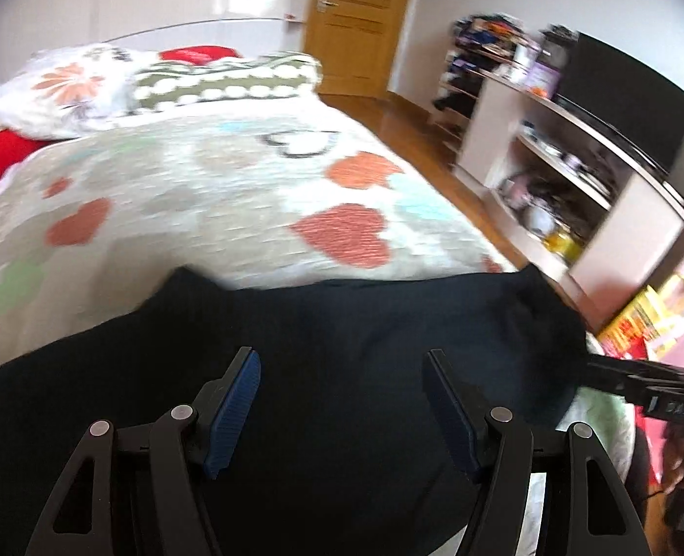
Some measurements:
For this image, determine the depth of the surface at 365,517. Approx. 11.6 centimetres
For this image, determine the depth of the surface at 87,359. Approx. 13.0 centimetres
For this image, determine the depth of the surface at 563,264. Approx. 109.1 centimetres
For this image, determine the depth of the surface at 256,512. Approx. 10.9 centimetres
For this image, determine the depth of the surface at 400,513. Approx. 11.9 centimetres
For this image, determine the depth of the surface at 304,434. Approx. 14.2 centimetres
